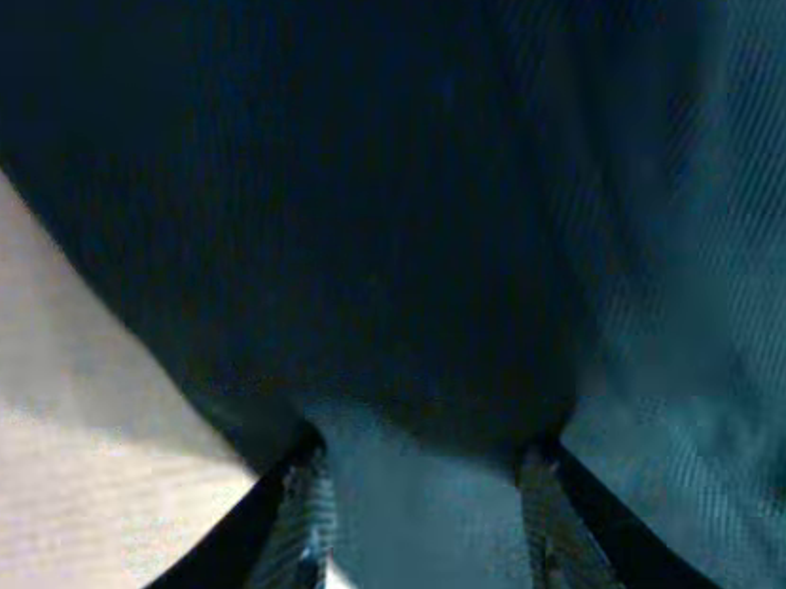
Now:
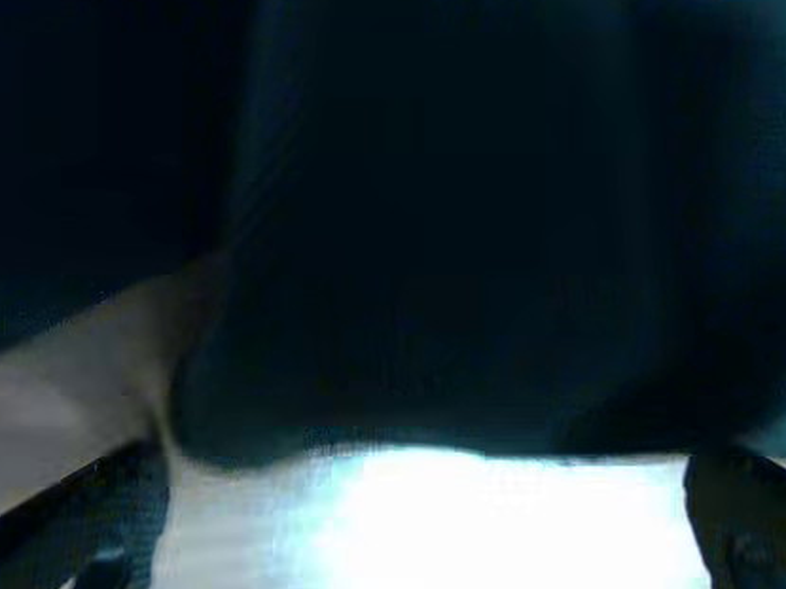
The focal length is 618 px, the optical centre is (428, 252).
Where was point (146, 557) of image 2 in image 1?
on the gripper
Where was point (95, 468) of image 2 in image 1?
on the gripper
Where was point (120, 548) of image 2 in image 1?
on the gripper
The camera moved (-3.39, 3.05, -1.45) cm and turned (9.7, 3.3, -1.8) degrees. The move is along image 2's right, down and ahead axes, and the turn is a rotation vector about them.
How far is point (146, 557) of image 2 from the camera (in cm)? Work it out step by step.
Match in image 1: it moves with the camera, so can't triangulate
Depth by eye ≈ 8.9 cm
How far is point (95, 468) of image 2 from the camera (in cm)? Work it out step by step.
Match in image 1: it moves with the camera, so can't triangulate
Depth by eye ≈ 7.8 cm
